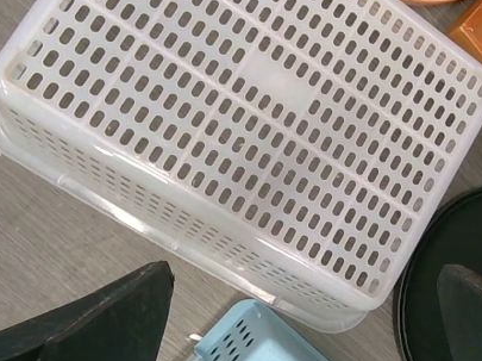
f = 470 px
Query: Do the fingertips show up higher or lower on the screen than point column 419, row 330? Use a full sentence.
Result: The fingertips are higher in the picture.
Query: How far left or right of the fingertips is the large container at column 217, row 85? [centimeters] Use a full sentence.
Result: In the left-right direction, the large container at column 217, row 85 is displaced from the claw by 5.5 centimeters to the left.
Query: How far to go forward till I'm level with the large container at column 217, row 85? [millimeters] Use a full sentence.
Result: The axial distance from the jaws to the large container at column 217, row 85 is 165 millimeters.
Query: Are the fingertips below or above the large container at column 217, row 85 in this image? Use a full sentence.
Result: The fingertips appear below the large container at column 217, row 85 in the image.
